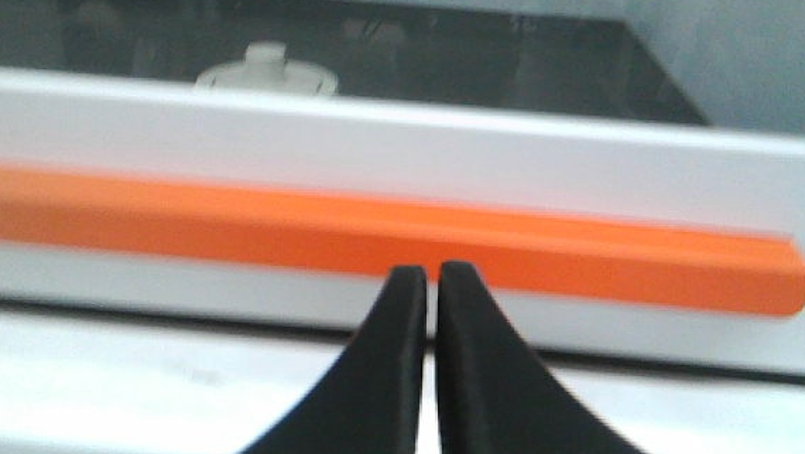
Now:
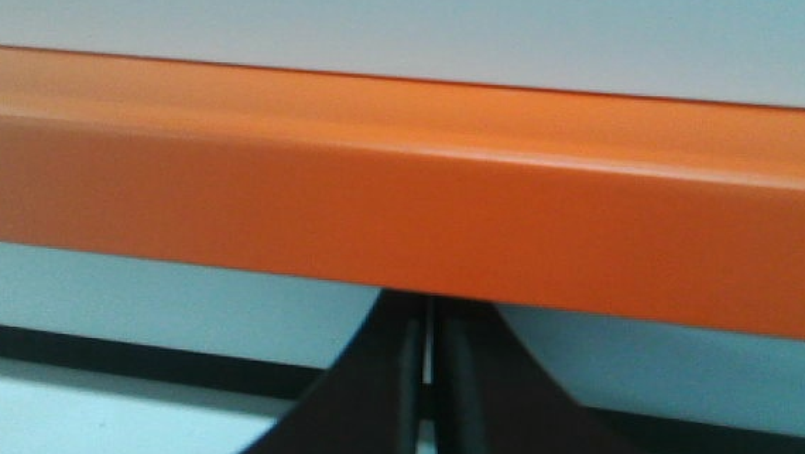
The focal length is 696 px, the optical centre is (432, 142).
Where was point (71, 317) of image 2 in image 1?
[199, 305]
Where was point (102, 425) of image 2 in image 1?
[220, 355]
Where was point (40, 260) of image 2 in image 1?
[187, 276]
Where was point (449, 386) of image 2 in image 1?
on the gripper
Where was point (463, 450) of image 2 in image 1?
on the gripper
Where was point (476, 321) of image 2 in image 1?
on the gripper
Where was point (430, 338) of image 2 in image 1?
on the gripper
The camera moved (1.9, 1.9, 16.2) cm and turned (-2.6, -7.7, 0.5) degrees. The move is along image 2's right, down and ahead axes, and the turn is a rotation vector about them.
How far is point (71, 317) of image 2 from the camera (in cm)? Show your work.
Match in image 1: (199, 305)
Lens distortion: small
With the camera's turn undone = (199, 305) rotated by (2.6, 7.7, -0.5) degrees = (302, 269)
Parallax in x = 302 - 71 = 231 px
Pixels from centre = 302 - 432 = -130 px
Depth = (focal length * move right - pixels from centre * move ahead) / parallax = (696 * 1.9 - (-130) * 16.2) / 231 = (1322.4 - (-2106)) / 231 = 3428.4 / 231 = 14.8 cm
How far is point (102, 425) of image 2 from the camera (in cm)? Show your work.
Match in image 1: (220, 355)
Lens distortion: small
With the camera's turn undone = (220, 355) rotated by (2.6, 7.7, -0.5) degrees = (322, 316)
Parallax in x = 322 - 102 = 220 px
Pixels from centre = 322 - 432 = -110 px
Depth = (focal length * move right - pixels from centre * move ahead) / parallax = (696 * 1.9 - (-110) * 16.2) / 220 = (1322.4 - (-1782)) / 220 = 3104.4 / 220 = 14.1 cm
